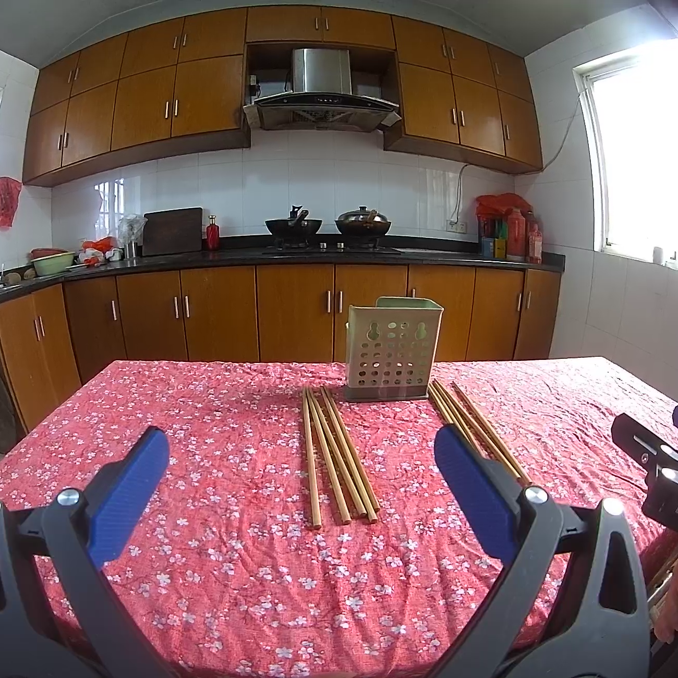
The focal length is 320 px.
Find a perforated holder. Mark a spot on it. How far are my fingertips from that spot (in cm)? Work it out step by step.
Where the fingertips would meet: pixel (302, 423), depth ~ 13.1 cm
Perforated holder: pixel (392, 337), depth ~ 42.9 cm
Forward = object depth - fingertip depth = 42.9 - 13.1 = 29.8 cm
Right of the fingertips ~ 12.3 cm
Down from the fingertips ~ -3.8 cm
Straight-line distance = sqrt(forward**2 + right**2 + down**2) = sqrt(29.8**2 + 12.3**2 + (-3.8)**2) = 32.5 cm
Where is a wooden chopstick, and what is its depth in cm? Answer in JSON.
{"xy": [305, 403], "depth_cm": 44.9}
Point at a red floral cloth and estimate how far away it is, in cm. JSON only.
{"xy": [221, 573], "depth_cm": 19.5}
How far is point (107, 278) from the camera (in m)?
1.460
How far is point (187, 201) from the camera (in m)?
1.893
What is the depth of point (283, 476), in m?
0.312
